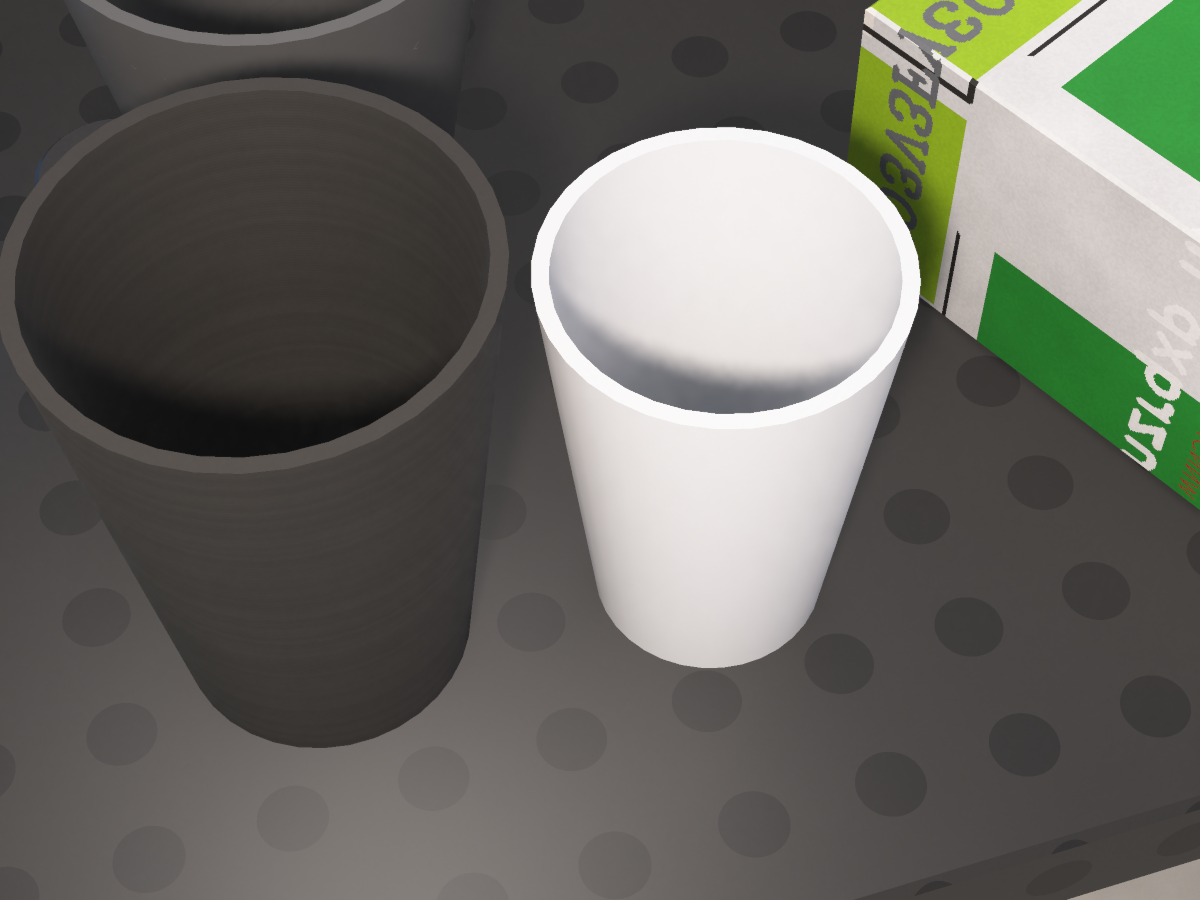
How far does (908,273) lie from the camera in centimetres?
38.4

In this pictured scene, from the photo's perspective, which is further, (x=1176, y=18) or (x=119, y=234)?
(x=1176, y=18)

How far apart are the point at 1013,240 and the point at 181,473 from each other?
19.6 cm

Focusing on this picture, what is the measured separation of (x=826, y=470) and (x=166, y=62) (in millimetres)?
152

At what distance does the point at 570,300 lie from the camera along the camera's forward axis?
40.5 centimetres

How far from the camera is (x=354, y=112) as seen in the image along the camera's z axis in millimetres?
387

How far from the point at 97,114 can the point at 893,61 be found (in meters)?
0.194

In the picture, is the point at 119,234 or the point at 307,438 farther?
the point at 307,438

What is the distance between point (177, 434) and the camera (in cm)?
43.2

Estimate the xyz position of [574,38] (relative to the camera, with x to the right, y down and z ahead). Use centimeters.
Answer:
(-0.6, -9.9, 55.0)

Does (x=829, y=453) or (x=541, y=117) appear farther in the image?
(x=541, y=117)

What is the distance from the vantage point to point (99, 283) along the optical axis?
39.5cm

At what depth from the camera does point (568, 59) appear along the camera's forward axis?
0.546 meters

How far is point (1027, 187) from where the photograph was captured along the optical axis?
45.0cm

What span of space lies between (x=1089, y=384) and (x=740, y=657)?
0.095 metres

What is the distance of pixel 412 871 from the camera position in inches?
16.76

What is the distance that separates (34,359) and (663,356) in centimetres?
13.0

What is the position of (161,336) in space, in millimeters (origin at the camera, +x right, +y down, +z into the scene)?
(-80, -21, 415)

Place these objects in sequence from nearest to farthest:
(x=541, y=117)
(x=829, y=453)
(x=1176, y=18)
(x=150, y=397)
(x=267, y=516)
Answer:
(x=267, y=516) < (x=829, y=453) < (x=150, y=397) < (x=1176, y=18) < (x=541, y=117)

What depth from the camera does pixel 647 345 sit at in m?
0.437

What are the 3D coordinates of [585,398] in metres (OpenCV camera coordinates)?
(-0.002, -0.009, 0.378)

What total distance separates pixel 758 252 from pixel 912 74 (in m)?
0.062

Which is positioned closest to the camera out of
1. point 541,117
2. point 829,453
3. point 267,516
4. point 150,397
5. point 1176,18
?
point 267,516
